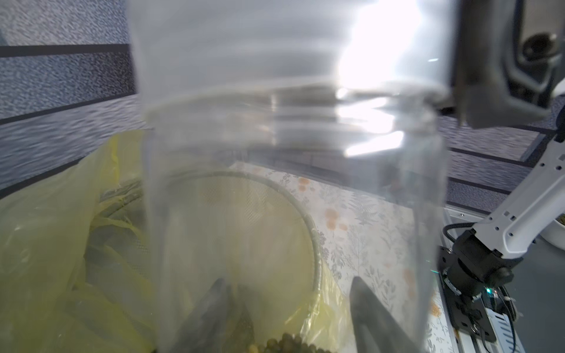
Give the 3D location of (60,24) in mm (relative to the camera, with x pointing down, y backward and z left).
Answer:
(-231, -325, 368)

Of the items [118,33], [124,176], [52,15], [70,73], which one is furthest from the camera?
[118,33]

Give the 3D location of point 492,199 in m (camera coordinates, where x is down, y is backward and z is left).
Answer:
(0.073, -0.651, -0.681)

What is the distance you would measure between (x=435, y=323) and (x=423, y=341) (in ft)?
0.201

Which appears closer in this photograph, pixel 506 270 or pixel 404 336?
pixel 404 336

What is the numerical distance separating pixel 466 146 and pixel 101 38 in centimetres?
93.0

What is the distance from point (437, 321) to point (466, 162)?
459 millimetres

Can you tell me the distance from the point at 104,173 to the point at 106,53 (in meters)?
0.386

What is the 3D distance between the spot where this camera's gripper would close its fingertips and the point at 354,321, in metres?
0.038

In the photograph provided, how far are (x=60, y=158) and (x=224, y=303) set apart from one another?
40.6 centimetres

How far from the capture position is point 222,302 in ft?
0.704

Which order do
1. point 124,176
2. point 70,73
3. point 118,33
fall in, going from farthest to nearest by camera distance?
point 118,33 → point 70,73 → point 124,176

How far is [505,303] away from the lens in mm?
402

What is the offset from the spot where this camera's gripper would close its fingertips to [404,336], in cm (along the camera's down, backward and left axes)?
(19.8, -23.1, -19.6)

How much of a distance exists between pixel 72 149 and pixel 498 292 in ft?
2.890

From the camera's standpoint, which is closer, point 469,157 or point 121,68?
point 121,68

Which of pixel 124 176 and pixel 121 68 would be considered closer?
pixel 124 176

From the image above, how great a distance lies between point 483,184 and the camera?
0.636m

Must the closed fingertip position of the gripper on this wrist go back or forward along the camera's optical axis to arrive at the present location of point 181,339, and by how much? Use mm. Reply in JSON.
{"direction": "back", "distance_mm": 34}

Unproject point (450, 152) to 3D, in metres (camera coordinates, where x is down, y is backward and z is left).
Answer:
(-0.067, -0.609, -0.508)

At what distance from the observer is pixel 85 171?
0.470ft

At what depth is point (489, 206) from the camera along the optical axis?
665 mm

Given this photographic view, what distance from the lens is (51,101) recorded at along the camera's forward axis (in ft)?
1.098

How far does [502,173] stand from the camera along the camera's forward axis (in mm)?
606

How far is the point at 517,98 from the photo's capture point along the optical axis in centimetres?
6.8

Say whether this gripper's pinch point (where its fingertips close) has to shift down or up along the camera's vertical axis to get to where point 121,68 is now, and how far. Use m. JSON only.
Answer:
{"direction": "up", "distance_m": 0.262}

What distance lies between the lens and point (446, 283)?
17.75 inches
